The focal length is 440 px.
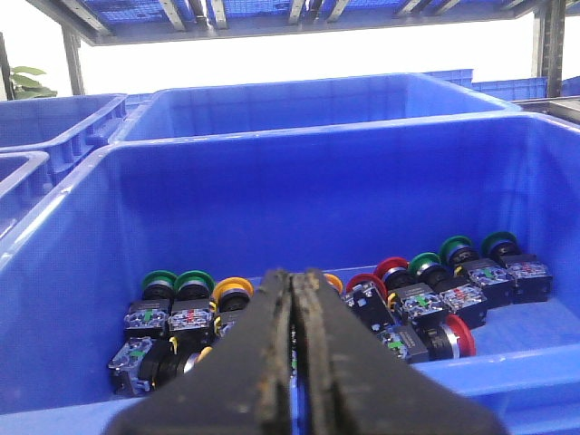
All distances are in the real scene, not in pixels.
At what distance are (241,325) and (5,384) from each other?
0.617ft

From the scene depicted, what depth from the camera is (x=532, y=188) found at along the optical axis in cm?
44.2

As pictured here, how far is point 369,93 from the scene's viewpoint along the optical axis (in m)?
0.745

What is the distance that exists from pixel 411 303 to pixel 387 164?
0.135 meters

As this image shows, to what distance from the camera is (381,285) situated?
41.2 cm

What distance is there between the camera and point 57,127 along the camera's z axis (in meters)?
0.687

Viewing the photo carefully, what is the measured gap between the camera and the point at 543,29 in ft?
6.236

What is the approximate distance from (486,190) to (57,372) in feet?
1.344

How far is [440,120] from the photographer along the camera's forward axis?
0.432m

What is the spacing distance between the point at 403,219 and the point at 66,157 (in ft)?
1.158

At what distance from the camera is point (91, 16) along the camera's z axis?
64.15 inches

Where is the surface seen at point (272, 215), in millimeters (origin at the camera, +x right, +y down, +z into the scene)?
(-19, 18, 448)

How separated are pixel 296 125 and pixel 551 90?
5.617ft

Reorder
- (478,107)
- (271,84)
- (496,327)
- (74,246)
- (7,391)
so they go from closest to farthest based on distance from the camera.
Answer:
1. (7,391)
2. (74,246)
3. (496,327)
4. (478,107)
5. (271,84)

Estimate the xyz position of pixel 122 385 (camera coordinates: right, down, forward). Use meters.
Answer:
(-0.126, 0.141, 0.335)

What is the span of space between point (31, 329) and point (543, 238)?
43.0 cm

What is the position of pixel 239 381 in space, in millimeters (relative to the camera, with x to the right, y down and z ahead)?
(-7, 27, 66)

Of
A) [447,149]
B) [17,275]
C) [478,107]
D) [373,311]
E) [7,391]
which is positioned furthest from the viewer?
[478,107]

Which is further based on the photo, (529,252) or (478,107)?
(478,107)

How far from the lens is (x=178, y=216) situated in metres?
0.436

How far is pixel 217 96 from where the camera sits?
71.9cm

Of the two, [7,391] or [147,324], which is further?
[147,324]
